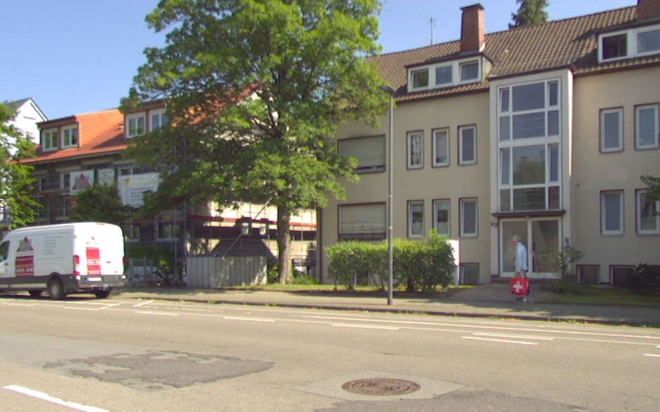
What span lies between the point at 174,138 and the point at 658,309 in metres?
18.5

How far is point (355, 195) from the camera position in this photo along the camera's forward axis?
27015 millimetres

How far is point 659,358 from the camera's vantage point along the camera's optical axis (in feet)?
27.1

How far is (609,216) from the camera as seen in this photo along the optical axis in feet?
71.5

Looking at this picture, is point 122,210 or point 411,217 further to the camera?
point 122,210

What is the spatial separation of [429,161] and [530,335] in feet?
48.7

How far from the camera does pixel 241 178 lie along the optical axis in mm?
21958

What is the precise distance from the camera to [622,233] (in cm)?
2144

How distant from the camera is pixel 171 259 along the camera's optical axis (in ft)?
101

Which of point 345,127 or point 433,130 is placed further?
point 345,127

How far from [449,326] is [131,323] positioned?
6.67 meters

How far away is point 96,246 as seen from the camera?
810 inches

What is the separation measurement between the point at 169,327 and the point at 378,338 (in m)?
4.55

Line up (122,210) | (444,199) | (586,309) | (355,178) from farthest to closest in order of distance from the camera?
(122,210) > (355,178) > (444,199) > (586,309)

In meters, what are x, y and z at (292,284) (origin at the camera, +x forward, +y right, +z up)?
(26.29, -1.60, -3.23)

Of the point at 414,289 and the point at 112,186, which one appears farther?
the point at 112,186

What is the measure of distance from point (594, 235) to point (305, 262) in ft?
71.1

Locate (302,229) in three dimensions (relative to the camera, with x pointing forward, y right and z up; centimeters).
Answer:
(4043, -177, -151)

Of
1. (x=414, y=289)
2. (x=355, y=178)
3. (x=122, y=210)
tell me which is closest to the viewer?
(x=414, y=289)

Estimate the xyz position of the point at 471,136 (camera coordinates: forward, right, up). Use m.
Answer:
(24.77, 5.63, 2.66)

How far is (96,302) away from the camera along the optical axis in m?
20.3

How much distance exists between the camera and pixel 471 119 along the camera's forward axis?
2448 cm

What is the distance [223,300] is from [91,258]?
4.64 m
